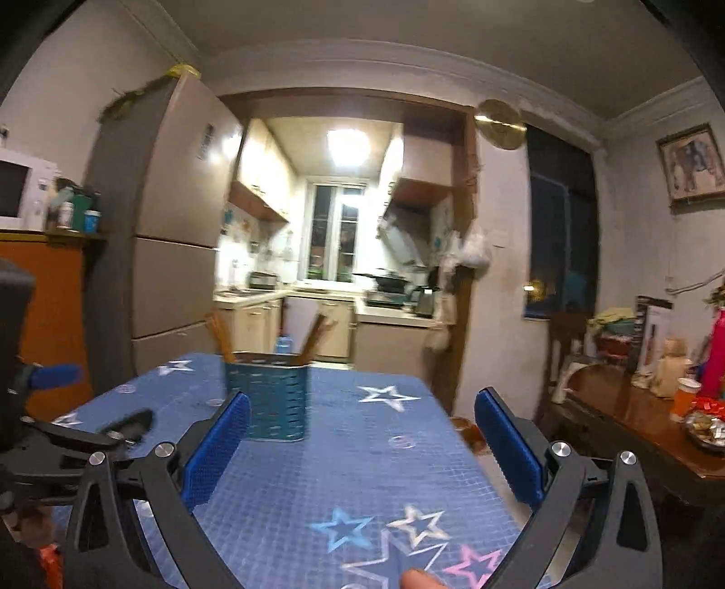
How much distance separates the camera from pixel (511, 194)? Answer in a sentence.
The camera sees pixel (511, 194) at a depth of 1.34 metres.

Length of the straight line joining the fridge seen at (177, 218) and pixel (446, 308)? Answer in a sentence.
The fridge seen at (177, 218) and pixel (446, 308) are 1.38 metres apart.

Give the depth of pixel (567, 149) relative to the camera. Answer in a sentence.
The distance between the lens and pixel (567, 149) is 1.41 metres.

